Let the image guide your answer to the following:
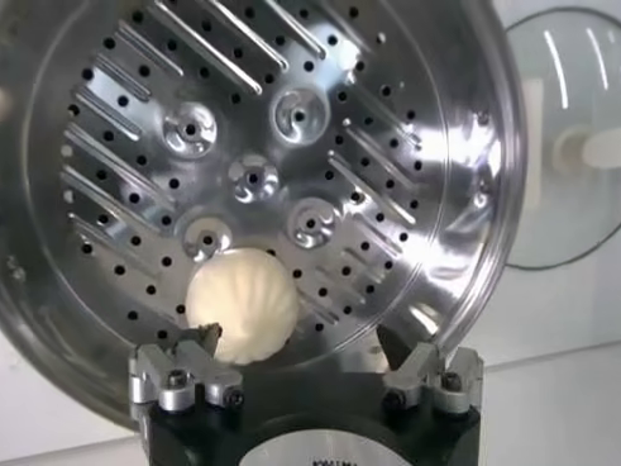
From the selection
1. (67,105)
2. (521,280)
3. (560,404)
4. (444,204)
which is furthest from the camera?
(521,280)

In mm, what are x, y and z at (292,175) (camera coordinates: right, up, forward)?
(-13, 39, 281)

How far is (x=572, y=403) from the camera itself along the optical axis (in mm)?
447

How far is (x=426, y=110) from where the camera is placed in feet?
0.965

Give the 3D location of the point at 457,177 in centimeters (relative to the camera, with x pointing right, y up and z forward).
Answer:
(10.0, 3.8, 29.3)

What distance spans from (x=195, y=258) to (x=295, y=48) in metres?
0.153

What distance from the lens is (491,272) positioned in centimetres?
24.9

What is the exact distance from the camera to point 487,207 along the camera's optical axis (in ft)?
0.853

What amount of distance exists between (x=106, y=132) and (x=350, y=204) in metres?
0.167

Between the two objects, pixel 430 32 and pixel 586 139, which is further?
pixel 586 139

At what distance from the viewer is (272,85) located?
0.266 metres

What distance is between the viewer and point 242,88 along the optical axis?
261 mm

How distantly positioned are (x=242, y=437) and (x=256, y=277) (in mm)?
137

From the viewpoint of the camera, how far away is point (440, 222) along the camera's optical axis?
30.7 cm

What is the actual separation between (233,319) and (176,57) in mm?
163

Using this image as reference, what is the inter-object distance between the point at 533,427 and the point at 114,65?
0.479 m

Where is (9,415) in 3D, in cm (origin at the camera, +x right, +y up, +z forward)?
(-32.0, -19.4, 41.3)

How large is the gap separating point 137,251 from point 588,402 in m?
0.471

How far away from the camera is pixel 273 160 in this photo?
0.276 metres

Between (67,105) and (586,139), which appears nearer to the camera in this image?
(67,105)

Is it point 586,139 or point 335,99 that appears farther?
point 586,139

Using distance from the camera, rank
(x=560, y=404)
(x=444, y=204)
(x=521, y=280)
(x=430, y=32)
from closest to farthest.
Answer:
1. (x=430, y=32)
2. (x=444, y=204)
3. (x=560, y=404)
4. (x=521, y=280)

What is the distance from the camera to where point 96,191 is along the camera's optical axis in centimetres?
25.5
